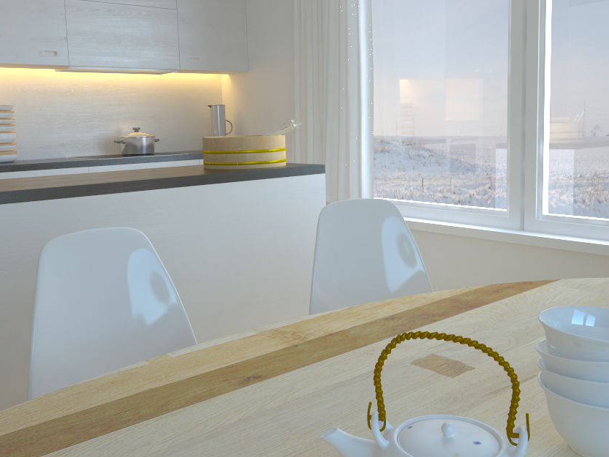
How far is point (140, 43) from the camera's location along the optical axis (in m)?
4.38

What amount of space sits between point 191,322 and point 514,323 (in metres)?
1.52

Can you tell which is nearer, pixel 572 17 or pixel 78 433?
pixel 78 433

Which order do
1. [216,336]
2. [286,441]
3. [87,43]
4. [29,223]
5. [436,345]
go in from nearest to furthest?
[286,441] < [436,345] < [29,223] < [216,336] < [87,43]

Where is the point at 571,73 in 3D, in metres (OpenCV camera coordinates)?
(1.29, -0.75, 3.13)

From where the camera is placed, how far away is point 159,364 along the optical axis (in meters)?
1.13

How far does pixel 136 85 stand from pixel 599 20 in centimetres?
319

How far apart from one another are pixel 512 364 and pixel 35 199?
162 cm

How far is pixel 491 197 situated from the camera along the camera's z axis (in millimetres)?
3566

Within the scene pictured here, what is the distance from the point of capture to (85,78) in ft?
14.9

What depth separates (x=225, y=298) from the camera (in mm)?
2627

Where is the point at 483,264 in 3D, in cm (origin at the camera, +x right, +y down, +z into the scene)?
(98, 19, 355)

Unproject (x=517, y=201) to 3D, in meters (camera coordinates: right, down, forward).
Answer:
(1.12, -0.14, 3.41)

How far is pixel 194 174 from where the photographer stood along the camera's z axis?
2533 mm

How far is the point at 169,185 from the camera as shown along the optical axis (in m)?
2.41

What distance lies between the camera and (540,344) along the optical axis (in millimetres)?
837

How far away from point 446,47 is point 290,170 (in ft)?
4.80

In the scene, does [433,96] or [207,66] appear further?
[207,66]

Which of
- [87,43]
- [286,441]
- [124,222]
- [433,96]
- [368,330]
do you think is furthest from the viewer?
[87,43]

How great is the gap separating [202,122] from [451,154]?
2.27 meters

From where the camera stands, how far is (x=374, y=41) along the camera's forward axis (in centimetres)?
407

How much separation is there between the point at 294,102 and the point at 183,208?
2.20 meters

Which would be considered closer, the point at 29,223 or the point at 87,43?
the point at 29,223
